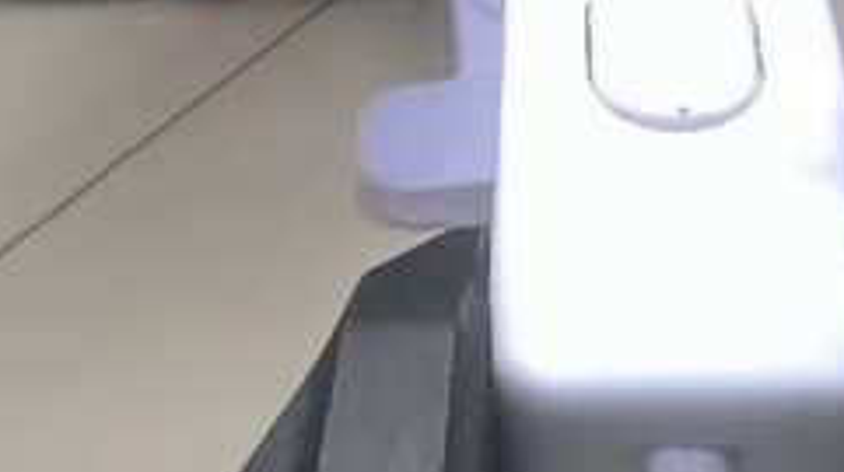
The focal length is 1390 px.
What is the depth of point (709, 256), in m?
0.082
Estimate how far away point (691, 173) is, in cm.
8.6
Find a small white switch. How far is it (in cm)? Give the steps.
Position in the image: (670, 40)
Edge pixels: (590, 54), (758, 54)
Apparent span = 758 - 590 = 168 px
True span ≈ 1.1 cm
Distance = focal length * true span / apparent span = 1390 * 1.1 / 168 = 9.1 cm
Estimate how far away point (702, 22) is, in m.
0.094
